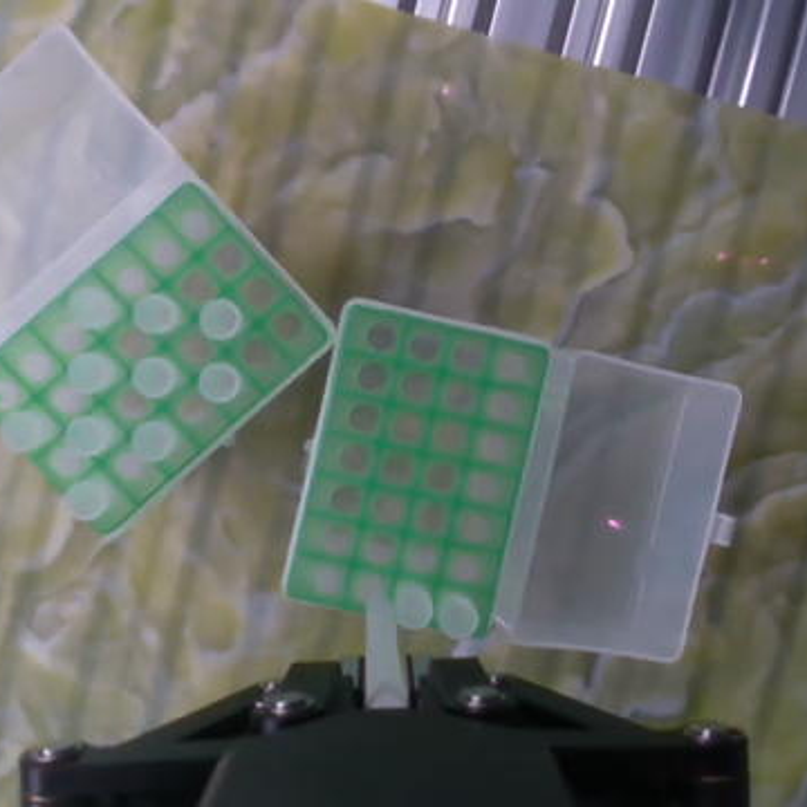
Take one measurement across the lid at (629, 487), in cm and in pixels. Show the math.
Actual size ≈ 14.0 cm
Edge pixels: (592, 649), (656, 371)
Size in pixels = √((656 - 592)² + (649 - 371)²) = 285 px
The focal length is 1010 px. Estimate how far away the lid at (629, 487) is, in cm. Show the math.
Depth = focal length × actual size / size in pixels = 1010 × 14.0 / 285 = 49.6 cm
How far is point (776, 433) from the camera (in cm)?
54.7
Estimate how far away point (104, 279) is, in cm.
39.3
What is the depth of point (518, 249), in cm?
53.7
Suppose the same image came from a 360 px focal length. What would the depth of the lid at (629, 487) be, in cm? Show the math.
Depth = focal length × actual size / size in pixels = 360 × 14.0 / 285 = 17.7 cm
